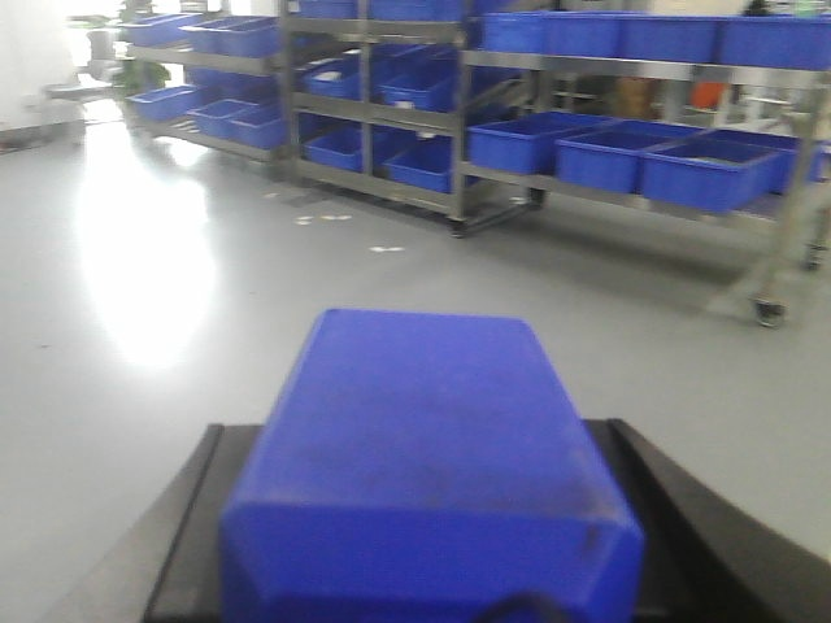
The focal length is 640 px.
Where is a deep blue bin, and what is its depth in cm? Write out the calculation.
Position in the image: (425, 479)
Edge pixels: (244, 466), (607, 466)
Span in the image = 607 − 244 = 363 px
Physical span ≈ 4.7 cm
Depth = focal length × physical span / span in the image = 640 × 4.7 / 363 = 8.3 cm
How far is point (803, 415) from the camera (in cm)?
177.5
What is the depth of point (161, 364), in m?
2.033
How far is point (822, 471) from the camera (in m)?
1.483
